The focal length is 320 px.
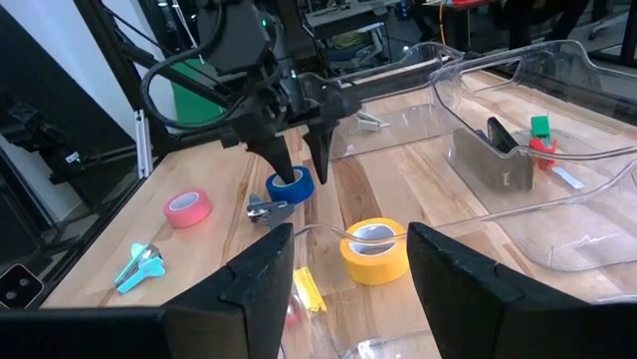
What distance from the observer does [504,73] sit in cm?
63.4

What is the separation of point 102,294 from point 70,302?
1.45 inches

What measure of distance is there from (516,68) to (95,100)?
10.685ft

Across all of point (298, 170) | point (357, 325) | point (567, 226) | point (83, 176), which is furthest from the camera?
point (83, 176)

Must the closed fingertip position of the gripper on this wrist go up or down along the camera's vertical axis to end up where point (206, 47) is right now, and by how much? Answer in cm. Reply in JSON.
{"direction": "up", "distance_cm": 13.8}

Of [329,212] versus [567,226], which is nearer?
[567,226]

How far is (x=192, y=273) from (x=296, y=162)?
0.800 ft

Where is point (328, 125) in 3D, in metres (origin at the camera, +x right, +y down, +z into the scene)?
(0.004, -0.062, 0.360)

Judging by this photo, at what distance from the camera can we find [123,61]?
62.5cm

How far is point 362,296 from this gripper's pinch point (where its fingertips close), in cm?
17.8

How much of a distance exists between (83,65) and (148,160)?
2817 millimetres

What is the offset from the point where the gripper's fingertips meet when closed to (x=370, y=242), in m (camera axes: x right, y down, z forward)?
(0.029, 0.035, 0.171)

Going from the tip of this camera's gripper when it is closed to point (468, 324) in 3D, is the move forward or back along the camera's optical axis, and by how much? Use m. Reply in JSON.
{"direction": "back", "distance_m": 0.039}

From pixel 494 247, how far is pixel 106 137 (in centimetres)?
328.0

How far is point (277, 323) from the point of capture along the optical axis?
0.274 ft

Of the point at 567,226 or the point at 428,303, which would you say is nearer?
the point at 428,303

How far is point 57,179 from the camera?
2.484 feet

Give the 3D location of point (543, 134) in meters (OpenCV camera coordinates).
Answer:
(0.263, -0.056, 0.384)

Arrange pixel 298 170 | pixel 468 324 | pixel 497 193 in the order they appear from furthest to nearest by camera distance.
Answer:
pixel 298 170
pixel 497 193
pixel 468 324

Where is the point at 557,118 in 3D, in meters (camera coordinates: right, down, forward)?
(0.319, -0.086, 0.439)

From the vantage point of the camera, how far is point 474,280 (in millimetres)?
67

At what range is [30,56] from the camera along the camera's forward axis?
2.279m

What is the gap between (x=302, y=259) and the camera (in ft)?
1.064

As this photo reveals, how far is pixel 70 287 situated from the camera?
38.2 centimetres

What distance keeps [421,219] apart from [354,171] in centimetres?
14.4

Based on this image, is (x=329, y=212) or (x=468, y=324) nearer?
(x=468, y=324)

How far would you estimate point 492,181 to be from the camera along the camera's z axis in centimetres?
34.0
